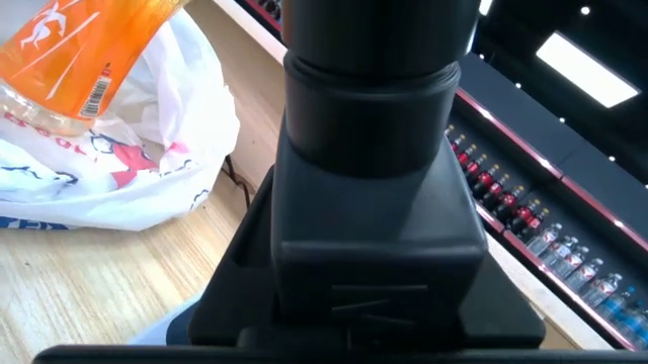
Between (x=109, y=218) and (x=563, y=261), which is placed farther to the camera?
(x=563, y=261)

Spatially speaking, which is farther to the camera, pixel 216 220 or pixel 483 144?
pixel 483 144

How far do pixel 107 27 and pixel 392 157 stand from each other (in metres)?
0.25

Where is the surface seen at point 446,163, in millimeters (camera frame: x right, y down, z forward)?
(25, -4, 69)

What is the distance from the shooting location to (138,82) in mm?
334

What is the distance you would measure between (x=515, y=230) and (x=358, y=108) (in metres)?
1.86

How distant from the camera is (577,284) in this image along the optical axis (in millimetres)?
1566

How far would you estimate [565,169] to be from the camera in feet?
5.74

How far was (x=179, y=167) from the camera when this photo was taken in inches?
10.93

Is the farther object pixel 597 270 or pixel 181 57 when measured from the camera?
pixel 597 270

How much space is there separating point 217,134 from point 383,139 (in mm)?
266

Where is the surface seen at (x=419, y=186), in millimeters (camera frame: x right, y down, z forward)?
(18, 1, 64)

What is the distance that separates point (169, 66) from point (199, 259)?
0.613 ft

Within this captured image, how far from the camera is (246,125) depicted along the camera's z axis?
1.689ft

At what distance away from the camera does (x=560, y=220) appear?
1.65 m

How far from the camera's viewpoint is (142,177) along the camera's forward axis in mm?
215

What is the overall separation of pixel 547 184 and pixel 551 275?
44.6 centimetres

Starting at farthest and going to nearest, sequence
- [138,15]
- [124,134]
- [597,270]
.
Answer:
[597,270], [124,134], [138,15]

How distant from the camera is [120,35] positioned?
0.751 ft

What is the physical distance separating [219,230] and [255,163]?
207 millimetres

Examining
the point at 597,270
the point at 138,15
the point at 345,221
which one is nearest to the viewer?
the point at 345,221

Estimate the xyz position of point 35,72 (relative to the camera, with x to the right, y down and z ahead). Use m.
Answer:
(-0.191, -0.073, 0.217)

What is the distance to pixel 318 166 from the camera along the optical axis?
0.219 feet
